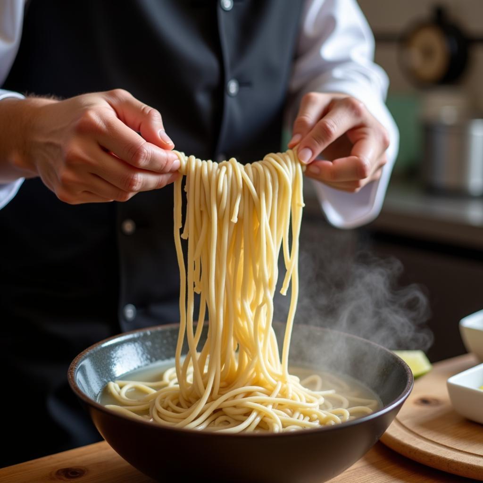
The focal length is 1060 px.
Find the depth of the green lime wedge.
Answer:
It's about 117.1 centimetres away.
